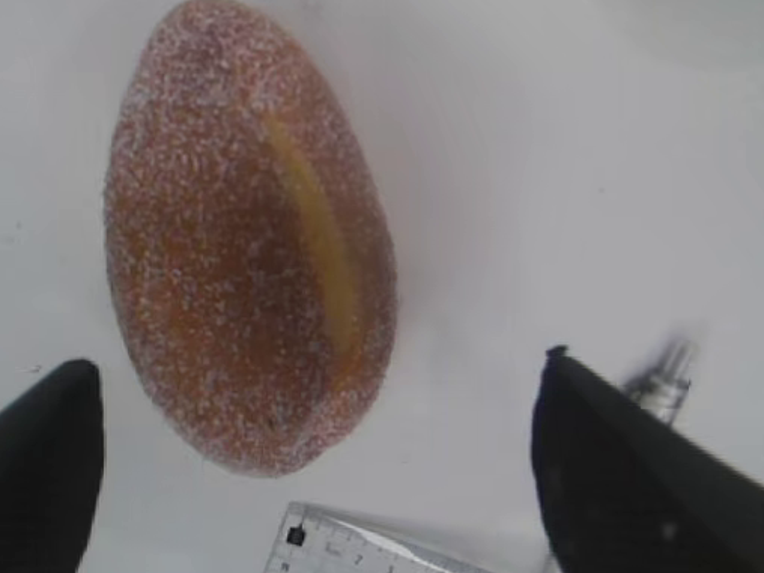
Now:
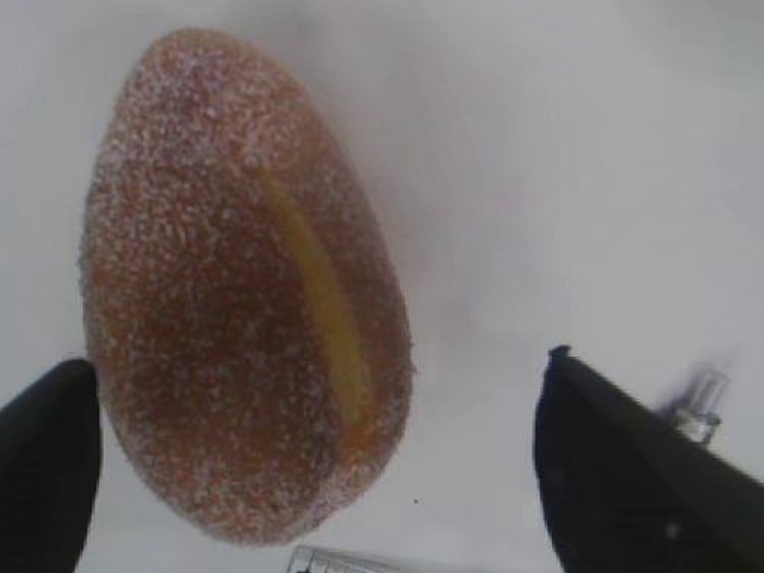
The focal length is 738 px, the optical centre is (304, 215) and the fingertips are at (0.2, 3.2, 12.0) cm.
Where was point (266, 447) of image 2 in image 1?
[264, 360]
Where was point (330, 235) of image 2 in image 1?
[325, 169]
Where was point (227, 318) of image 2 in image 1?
[233, 237]
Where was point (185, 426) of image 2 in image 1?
[192, 337]
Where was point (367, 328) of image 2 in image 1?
[357, 255]
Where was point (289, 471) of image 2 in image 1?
[284, 386]
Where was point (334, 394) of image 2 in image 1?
[327, 322]
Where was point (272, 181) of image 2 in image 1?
[276, 122]
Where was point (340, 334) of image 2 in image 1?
[333, 261]
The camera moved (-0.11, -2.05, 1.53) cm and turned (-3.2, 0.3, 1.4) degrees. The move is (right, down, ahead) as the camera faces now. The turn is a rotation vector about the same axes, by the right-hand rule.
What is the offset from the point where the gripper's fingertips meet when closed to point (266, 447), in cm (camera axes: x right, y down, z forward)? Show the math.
In image 1: (264, 360)
Lens distortion: small
With the camera's turn undone = (264, 360) rotated by (3.2, -0.3, -1.4) degrees = (264, 319)
Shift in y = 319 - 447 = -128 px
Pixels from centre = 319 - 215 = 104 px
Depth = (focal length * move down - pixels from centre * move ahead) / shift = (738 * (-2.05) - 104 * 1.53) / (-128) = (-1512.9 - 159.12) / (-128) = -1672.02 / (-128) = 13.1 cm
Right of the camera = (x - centre x) * depth / focal length = (266 - 304) * 13.1 / 738 = -0.7 cm
Down from the camera = (y - centre y) * depth / focal length = (447 - 215) * 13.1 / 738 = 4.1 cm
Offset = (right, down, depth) - fingertips = (-0.7, 4.1, 13.1) - (0.2, 3.2, 12.0) = (-0.9, 0.9, 1.1) cm
If I closed now, would that point be between the fingertips? maybe
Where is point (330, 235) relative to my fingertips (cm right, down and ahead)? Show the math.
In image 1: (325, 169)
Lens distortion: small
With the camera's turn undone = (325, 169) rotated by (3.2, -0.3, -1.4) degrees = (320, 127)
Shift in y = 127 - 235 = -108 px
Pixels from centre = 127 - 215 = -88 px
Depth = (focal length * move down - pixels from centre * move ahead) / shift = (738 * (-2.05) - (-88) * 1.53) / (-108) = (-1512.9 - (-134.64)) / (-108) = -1378.26 / (-108) = 12.8 cm
Right of the camera = (x - centre x) * depth / focal length = (330 - 304) * 12.8 / 738 = 0.5 cm
Down from the camera = (y - centre y) * depth / focal length = (235 - 215) * 12.8 / 738 = 0.3 cm
Offset = (right, down, depth) - fingertips = (0.5, 0.3, 12.8) - (0.2, 3.2, 12.0) = (0.3, -2.9, 0.8) cm
If I closed now, would that point be between the fingertips? no
